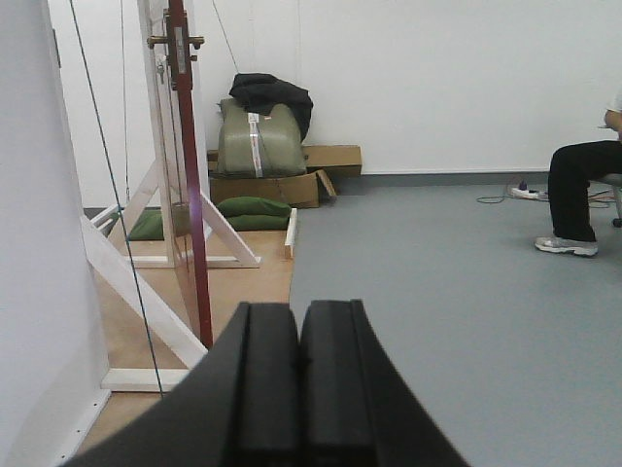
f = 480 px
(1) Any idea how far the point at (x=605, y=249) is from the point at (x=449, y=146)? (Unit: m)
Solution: 1.44 metres
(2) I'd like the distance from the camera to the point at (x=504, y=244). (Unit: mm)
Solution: 2668 millimetres
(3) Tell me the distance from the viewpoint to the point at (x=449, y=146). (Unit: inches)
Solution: 147 inches
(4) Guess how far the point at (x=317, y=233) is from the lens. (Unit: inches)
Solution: 114 inches
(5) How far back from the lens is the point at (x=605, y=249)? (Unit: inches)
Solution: 101 inches
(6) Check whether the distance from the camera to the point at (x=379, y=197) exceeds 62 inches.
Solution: Yes
